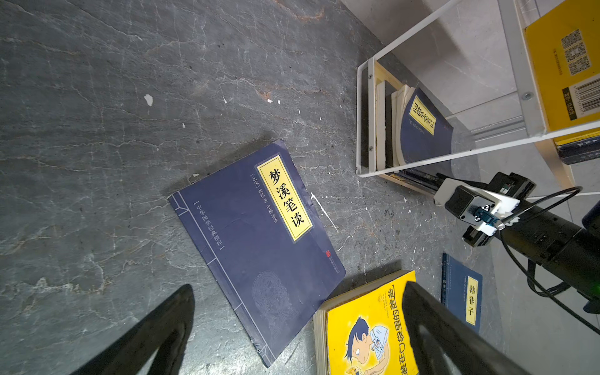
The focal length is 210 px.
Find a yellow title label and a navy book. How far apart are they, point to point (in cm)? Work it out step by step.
Yellow title label: at (472, 283), depth: about 49.5 cm
Navy book: at (247, 212), depth: about 22.3 cm
Offset in the image plane: about 50.3 cm
Depth offset = 49.5 - 22.3 = 27.2 cm
Total distance = sqrt(offset in the image plane^2 + depth offset^2) = sqrt(50.3^2 + 27.2^2) = 57.2 cm
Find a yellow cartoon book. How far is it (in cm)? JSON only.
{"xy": [361, 333], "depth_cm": 27.8}
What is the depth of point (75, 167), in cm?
15.9
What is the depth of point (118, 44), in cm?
18.8
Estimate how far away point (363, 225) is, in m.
0.339
